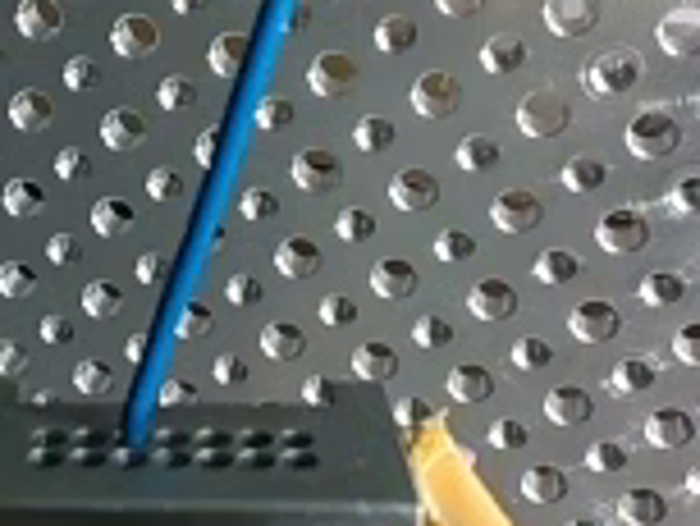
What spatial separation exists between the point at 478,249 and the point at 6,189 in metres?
0.10

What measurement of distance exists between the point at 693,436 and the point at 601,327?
3.0 centimetres

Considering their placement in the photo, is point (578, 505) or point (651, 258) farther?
point (578, 505)

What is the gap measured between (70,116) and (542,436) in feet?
0.39

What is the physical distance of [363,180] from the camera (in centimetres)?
27.9

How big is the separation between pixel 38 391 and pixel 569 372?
117 millimetres

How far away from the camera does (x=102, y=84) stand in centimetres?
27.6

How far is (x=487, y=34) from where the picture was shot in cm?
26.4

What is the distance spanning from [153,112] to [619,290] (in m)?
0.10

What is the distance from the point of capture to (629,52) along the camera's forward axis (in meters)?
0.26

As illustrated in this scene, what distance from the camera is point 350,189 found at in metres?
0.28

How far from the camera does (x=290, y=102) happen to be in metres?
0.27

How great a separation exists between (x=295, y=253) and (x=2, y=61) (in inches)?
2.89

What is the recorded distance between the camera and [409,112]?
0.892 feet

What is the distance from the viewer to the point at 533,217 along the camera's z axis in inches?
11.08

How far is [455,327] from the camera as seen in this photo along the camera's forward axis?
291 millimetres

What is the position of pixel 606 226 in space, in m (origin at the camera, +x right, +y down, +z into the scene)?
(0.050, -0.007, 0.281)

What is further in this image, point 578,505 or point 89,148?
point 578,505

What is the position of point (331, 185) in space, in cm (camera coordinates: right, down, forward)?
(-0.4, -1.6, 28.2)

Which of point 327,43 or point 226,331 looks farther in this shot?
point 226,331

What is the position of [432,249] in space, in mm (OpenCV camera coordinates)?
(16, -3, 284)
